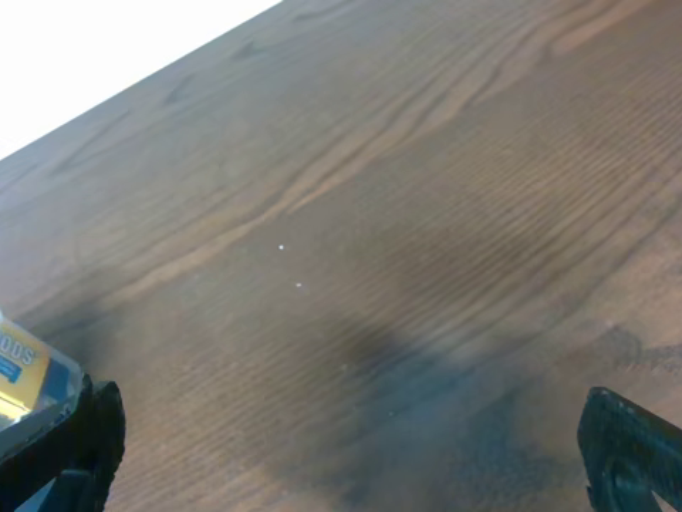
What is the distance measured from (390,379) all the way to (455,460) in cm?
4.7

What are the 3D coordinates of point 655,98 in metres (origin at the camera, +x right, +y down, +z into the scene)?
(0.188, -0.094, 0.269)

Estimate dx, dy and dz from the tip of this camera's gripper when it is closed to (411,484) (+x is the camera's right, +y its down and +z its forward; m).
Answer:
(0.028, 0.061, 0.097)

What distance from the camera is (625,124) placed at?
26.6 centimetres

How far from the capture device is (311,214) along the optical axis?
31.0 centimetres

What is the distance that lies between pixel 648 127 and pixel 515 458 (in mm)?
202

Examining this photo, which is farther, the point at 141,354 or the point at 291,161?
the point at 291,161

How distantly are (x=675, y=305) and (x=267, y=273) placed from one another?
0.215 metres

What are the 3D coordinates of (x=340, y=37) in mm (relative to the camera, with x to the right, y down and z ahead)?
(-1, -211, 443)

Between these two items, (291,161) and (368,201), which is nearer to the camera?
(368,201)

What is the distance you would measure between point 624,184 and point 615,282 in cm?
6.3

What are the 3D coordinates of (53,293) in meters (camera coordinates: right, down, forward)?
(-0.218, 0.029, 0.353)

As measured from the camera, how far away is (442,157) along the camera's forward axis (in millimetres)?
300

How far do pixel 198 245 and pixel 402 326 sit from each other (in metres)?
0.168

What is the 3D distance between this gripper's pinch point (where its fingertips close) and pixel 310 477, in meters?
0.132

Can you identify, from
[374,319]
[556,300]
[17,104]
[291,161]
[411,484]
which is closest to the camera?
[411,484]

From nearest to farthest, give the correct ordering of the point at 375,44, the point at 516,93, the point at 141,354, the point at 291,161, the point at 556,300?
the point at 556,300 → the point at 141,354 → the point at 516,93 → the point at 291,161 → the point at 375,44

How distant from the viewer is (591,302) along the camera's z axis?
0.692ft

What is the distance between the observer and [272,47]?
479mm

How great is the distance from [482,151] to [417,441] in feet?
0.598

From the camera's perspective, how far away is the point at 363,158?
1.068ft

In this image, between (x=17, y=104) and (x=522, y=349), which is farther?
(x=17, y=104)

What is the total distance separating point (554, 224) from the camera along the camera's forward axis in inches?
9.55

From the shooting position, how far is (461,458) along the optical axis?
19.1 cm

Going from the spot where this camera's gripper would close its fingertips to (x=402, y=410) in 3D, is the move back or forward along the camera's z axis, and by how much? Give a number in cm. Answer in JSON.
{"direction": "forward", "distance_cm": 11.7}

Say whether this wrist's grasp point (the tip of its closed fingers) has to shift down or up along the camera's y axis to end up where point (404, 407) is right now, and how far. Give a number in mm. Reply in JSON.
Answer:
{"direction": "down", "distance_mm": 35}

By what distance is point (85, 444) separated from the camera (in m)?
0.084
